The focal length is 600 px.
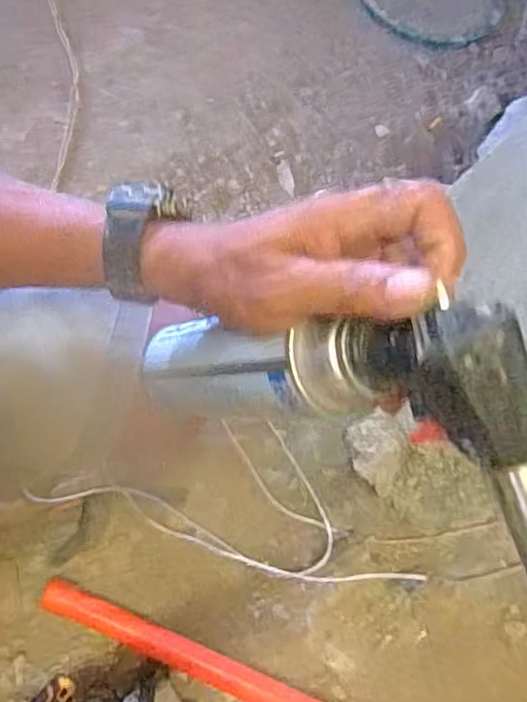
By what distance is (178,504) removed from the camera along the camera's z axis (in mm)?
754

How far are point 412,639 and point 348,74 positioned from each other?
0.88 metres

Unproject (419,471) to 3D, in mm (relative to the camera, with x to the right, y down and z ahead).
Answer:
(159, 129, 790)

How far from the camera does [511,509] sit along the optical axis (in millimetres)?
270

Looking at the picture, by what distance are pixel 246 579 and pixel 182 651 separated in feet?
0.36

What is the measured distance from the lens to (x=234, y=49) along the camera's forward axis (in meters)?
1.05

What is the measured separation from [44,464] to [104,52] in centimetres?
70.7

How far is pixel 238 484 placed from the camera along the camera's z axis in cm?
76.6

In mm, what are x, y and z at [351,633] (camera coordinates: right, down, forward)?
(79, 316, 794)

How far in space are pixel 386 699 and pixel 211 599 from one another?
21.6cm

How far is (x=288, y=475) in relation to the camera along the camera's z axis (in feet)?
2.56

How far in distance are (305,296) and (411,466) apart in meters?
0.55

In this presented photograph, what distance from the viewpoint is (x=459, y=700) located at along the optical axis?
2.670 ft

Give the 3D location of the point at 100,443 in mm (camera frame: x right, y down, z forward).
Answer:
(-213, 109, 736)

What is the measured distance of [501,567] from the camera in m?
0.80

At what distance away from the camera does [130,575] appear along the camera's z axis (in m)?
0.76

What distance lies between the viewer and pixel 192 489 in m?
0.76
